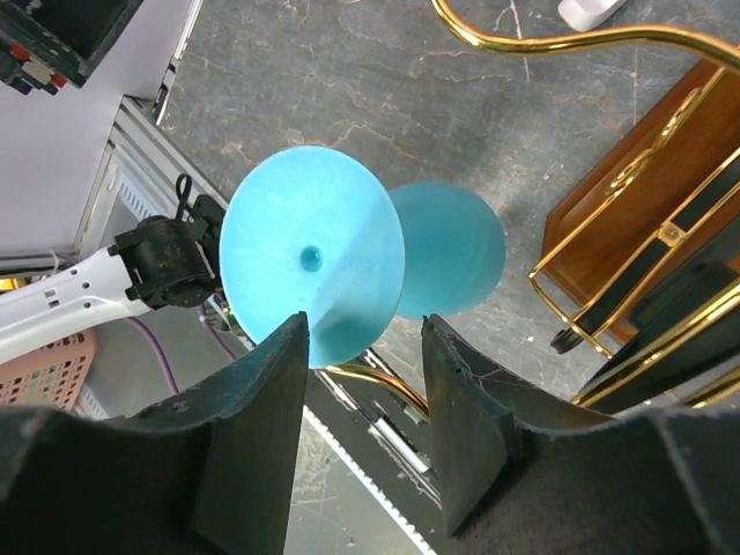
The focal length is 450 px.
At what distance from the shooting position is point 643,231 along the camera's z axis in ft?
1.08

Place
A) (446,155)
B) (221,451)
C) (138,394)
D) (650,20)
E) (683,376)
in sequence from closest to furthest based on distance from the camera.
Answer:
1. (221,451)
2. (683,376)
3. (650,20)
4. (446,155)
5. (138,394)

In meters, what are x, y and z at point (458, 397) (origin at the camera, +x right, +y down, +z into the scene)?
(0.019, 0.025, 0.096)

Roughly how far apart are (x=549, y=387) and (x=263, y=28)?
480 mm

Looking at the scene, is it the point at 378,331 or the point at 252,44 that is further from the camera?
the point at 252,44

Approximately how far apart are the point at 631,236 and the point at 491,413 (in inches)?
12.47

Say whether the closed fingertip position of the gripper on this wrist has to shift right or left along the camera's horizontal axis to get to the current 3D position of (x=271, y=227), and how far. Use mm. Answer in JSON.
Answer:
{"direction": "left", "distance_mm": 33}

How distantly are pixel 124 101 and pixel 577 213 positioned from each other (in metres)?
0.63

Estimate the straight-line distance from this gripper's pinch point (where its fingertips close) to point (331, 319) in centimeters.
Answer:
1.2

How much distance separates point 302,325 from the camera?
0.456 ft

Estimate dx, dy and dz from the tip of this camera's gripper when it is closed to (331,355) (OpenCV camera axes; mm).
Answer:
(-11, 9, 1)

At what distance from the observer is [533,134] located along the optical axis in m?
0.37

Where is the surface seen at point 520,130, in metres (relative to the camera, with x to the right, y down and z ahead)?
(0.127, -0.125, 0.378)

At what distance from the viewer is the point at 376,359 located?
1.566ft

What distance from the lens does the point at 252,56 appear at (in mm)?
514

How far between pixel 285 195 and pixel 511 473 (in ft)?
0.39

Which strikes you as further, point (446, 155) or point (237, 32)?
point (237, 32)

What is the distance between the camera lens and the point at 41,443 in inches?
1.33

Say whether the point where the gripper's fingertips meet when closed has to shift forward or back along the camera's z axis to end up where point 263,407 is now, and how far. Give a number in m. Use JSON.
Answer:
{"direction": "back", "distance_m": 0.062}

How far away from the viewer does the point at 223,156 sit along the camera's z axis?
0.56 meters

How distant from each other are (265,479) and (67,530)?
5.7 cm

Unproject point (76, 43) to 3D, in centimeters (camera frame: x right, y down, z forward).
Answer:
(-10.7, -8.6, 16.3)

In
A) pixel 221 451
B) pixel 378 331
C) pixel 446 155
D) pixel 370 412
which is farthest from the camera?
pixel 370 412

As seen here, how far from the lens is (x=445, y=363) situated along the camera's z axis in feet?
0.36

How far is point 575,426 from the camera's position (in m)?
0.07

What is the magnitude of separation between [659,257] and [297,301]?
0.27m

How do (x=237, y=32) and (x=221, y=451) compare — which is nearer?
(x=221, y=451)
